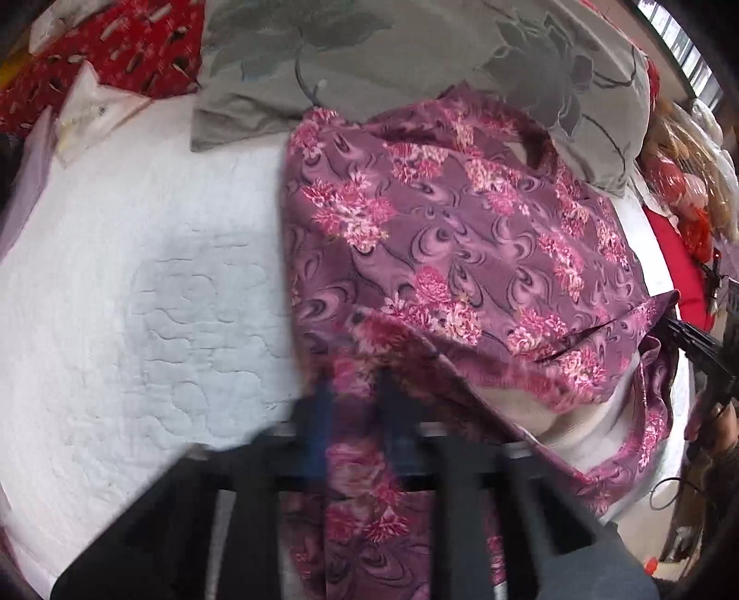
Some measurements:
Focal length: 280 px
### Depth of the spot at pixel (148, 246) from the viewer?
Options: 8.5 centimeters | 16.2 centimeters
16.2 centimeters

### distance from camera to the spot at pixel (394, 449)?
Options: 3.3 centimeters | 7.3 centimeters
7.3 centimeters

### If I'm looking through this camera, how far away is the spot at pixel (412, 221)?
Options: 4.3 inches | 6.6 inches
6.6 inches

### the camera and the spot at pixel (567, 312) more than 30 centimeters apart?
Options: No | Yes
No

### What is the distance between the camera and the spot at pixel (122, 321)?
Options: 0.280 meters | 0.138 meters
0.138 meters

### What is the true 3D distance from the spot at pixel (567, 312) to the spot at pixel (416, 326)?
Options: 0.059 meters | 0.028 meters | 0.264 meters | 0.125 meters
0.125 meters

